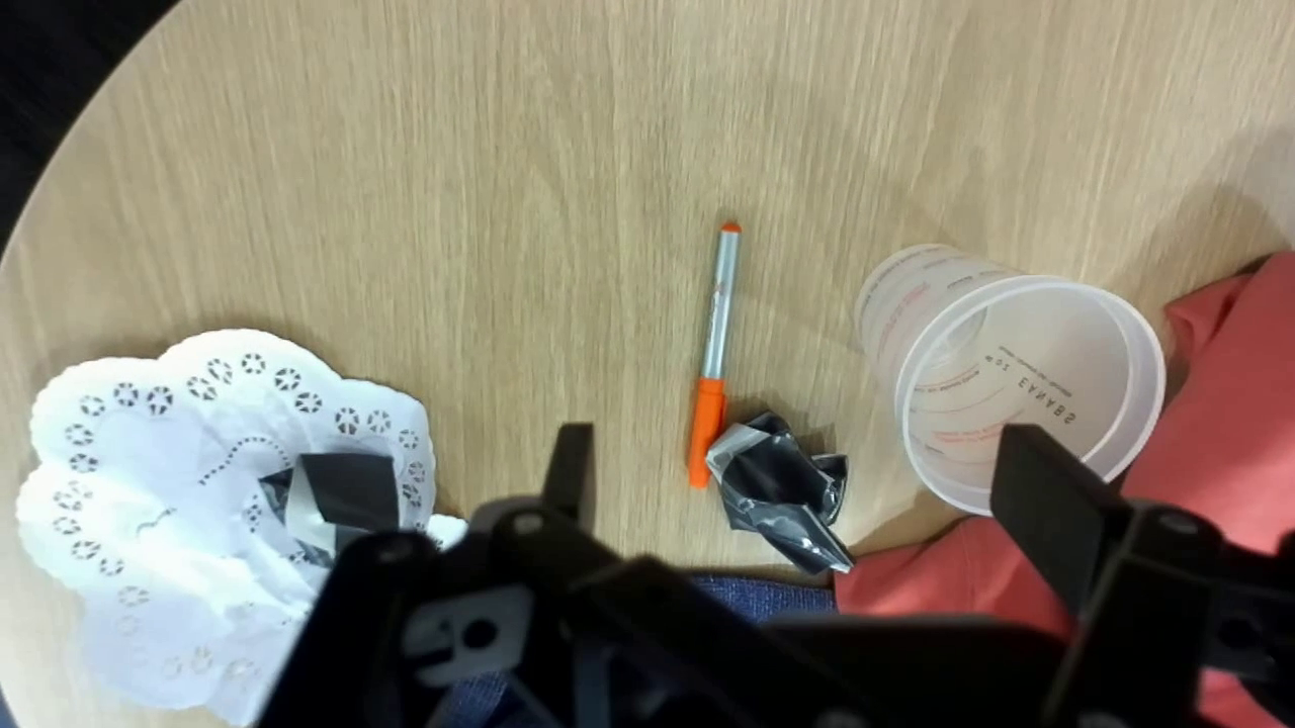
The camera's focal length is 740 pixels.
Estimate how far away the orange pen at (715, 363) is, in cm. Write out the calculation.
True span: about 13.7 cm
Endpoints: (698, 488), (736, 224)
Span in pixels = sqrt((736 - 698)^2 + (488 - 224)^2) = 267 px
Distance from the camera = focal length * true span / span in pixels = 740 * 13.7 / 267 = 38.0 cm
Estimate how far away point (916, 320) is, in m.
0.282
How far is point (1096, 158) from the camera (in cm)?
34.4
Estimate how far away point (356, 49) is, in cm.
30.6
